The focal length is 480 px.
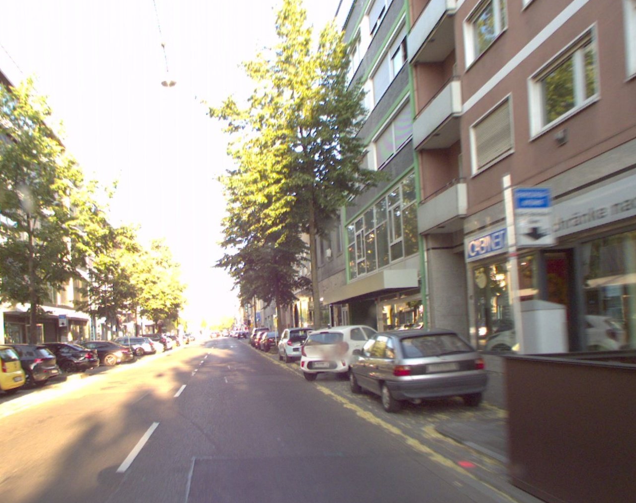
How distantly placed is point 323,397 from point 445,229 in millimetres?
8043

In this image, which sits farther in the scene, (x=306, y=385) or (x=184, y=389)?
(x=306, y=385)

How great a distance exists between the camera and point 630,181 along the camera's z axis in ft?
30.7

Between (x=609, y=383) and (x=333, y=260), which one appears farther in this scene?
(x=333, y=260)

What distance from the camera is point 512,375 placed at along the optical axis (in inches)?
188

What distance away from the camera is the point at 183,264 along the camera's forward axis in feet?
168

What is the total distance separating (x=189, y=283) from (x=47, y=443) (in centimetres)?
4316

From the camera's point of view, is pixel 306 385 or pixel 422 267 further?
pixel 422 267

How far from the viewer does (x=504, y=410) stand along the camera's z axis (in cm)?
492

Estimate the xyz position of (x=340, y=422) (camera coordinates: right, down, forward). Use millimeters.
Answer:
(319, 2757, 7820)

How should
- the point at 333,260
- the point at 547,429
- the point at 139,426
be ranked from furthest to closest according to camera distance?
the point at 333,260, the point at 139,426, the point at 547,429

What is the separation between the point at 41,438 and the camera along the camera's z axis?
6.53m

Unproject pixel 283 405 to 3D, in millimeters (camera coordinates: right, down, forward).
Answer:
(-746, 3055, 9495)

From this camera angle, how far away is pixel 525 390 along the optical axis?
4.62 m

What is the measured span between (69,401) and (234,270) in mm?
21990

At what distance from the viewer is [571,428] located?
13.2 feet

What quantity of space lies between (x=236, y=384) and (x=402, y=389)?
635 cm

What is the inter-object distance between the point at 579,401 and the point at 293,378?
11.4 meters

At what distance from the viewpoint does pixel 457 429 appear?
269 inches

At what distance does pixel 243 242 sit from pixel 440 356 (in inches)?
1026

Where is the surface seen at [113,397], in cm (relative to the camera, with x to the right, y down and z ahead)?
(-508, 353, 1084)

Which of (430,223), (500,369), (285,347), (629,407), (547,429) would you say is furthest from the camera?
(285,347)

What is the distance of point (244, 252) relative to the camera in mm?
29158
